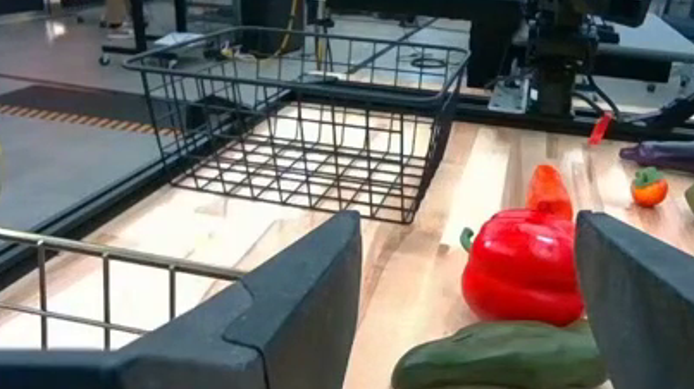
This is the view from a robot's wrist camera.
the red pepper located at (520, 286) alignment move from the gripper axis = Right: 0.05 m, down: 0.15 m
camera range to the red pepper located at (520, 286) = 0.34 m
